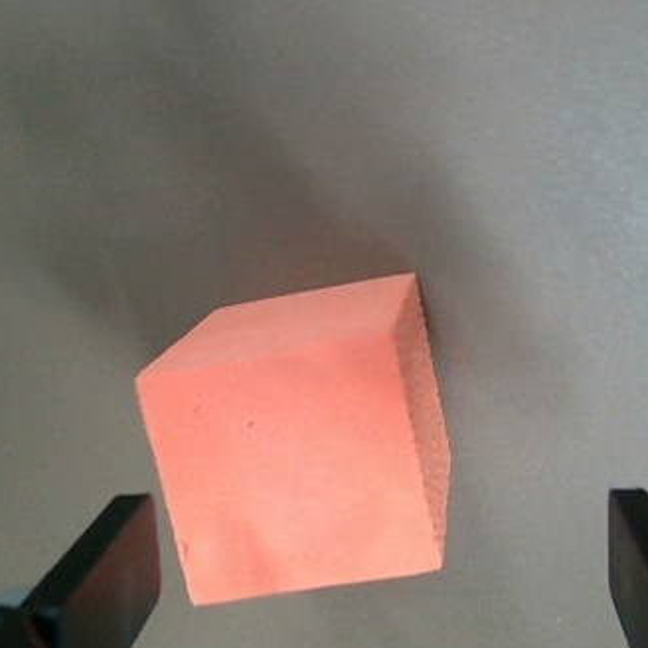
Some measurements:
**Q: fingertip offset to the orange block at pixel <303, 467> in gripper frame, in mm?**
19 millimeters to the left, 3 millimeters up and 10 millimeters forward, relative to the hand.

